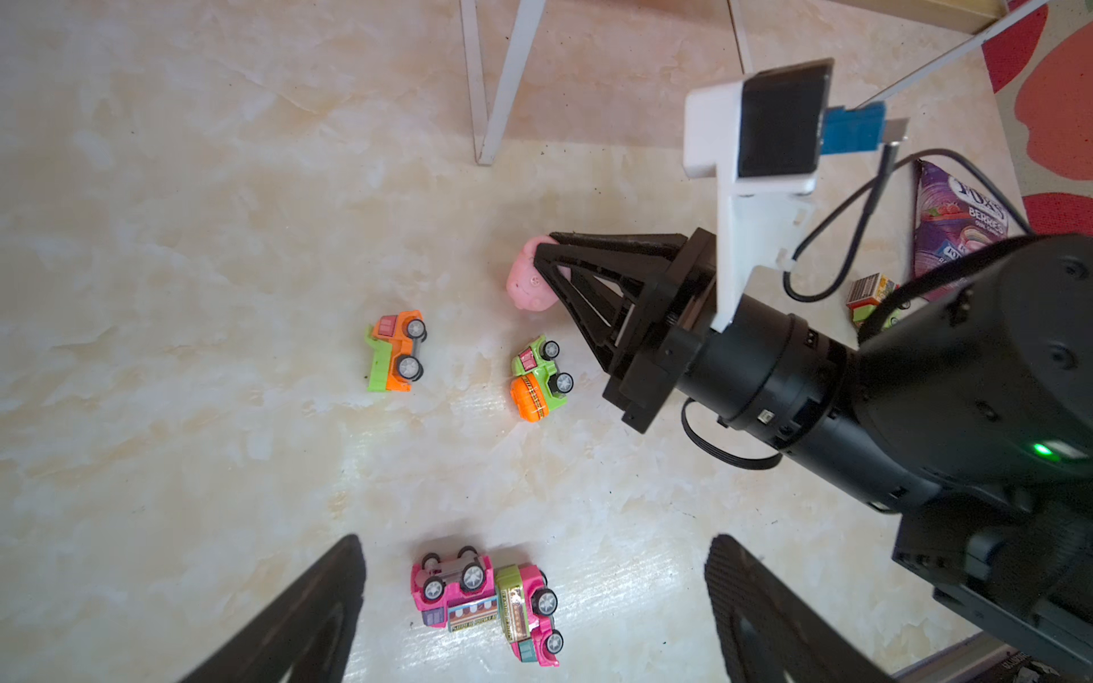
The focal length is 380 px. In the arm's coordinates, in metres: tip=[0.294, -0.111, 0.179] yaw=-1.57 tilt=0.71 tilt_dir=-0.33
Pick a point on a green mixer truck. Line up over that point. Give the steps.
Green mixer truck: pixel (539, 379)
Spot straight below the gripper: (466, 467)
Offset right in the picture ≈ 0.044 m
Offset up in the picture ≈ 0.054 m
Picture right, in the arm's axes = (cos(yaw), sin(yaw)) = (cos(-1.57), sin(-1.57)) = (0.001, -1.000)
Picture up, in the arm's axes = (-sin(yaw), cos(yaw)) = (1.000, 0.001)
Move = offset right × picture right + offset up × picture up = 0.044 × (0.001, -1.000) + 0.054 × (1.000, 0.001) = (0.054, -0.044) m
Goal = tip + move = (0.294, -0.111) + (0.054, -0.044) = (0.348, -0.155) m
Distance to move = √(0.054² + (-0.044)²) = 0.070 m
Lined up already (within 0.02 m)? 0.070 ≥ 0.02, so no
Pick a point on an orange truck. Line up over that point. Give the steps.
Orange truck: pixel (394, 352)
Spot straight below the gripper: (466, 467)
Offset right in the picture ≈ -0.047 m
Offset up in the picture ≈ 0.067 m
Picture right, in the arm's axes = (cos(yaw), sin(yaw)) = (cos(-1.57), sin(-1.57)) = (0.001, -1.000)
Picture up, in the arm's axes = (-sin(yaw), cos(yaw)) = (1.000, 0.001)
Move = offset right × picture right + offset up × picture up = -0.047 × (0.001, -1.000) + 0.067 × (1.000, 0.001) = (0.067, 0.047) m
Goal = tip + move = (0.294, -0.111) + (0.067, 0.047) = (0.361, -0.064) m
Distance to move = √(0.067² + 0.047²) = 0.082 m
Lined up already (within 0.02 m)? 0.082 ≥ 0.02, so no
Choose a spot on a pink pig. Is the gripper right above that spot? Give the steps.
Pink pig: pixel (524, 289)
Spot straight below the gripper: (466, 467)
Offset right in the picture ≈ 0.030 m
Offset up in the picture ≈ 0.107 m
Picture right, in the arm's axes = (cos(yaw), sin(yaw)) = (cos(-1.57), sin(-1.57)) = (0.001, -1.000)
Picture up, in the arm's axes = (-sin(yaw), cos(yaw)) = (1.000, 0.001)
Move = offset right × picture right + offset up × picture up = 0.030 × (0.001, -1.000) + 0.107 × (1.000, 0.001) = (0.107, -0.030) m
Goal = tip + move = (0.294, -0.111) + (0.107, -0.030) = (0.401, -0.141) m
Distance to move = √(0.107² + (-0.030)²) = 0.111 m
Lined up (within 0.02 m)? 0.111 ≥ 0.02, so no
